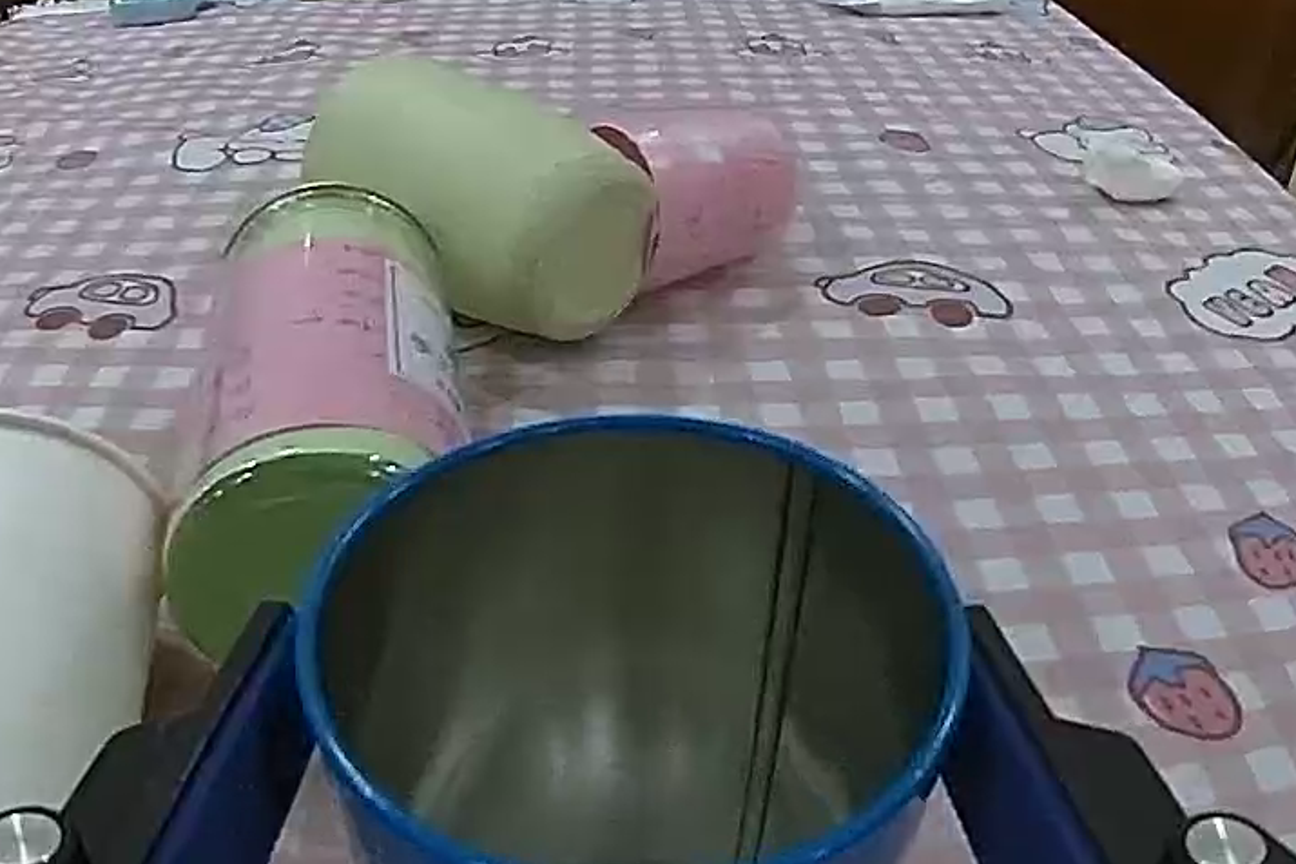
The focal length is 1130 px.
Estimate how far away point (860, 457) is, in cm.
31.3
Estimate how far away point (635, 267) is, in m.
0.360
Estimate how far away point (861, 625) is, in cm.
12.1
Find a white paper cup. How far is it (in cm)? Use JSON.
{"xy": [11, 551], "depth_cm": 18.8}
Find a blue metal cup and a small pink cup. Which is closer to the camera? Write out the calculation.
Blue metal cup: pixel (626, 681), depth ≈ 14.1 cm
Small pink cup: pixel (727, 174), depth ≈ 37.3 cm
Comparison: 14.1 < 37.3
Answer: blue metal cup
